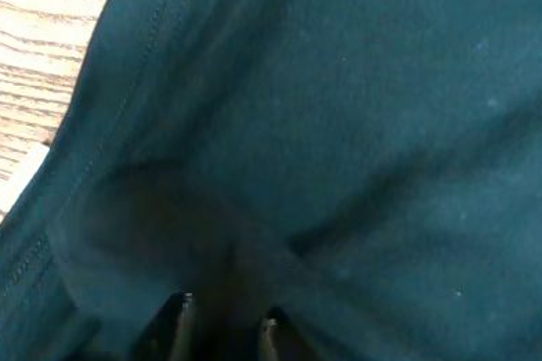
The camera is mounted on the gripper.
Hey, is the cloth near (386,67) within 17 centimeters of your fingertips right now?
yes
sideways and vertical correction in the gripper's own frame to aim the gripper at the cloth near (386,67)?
5.5 centimeters to the right and 3.3 centimeters up
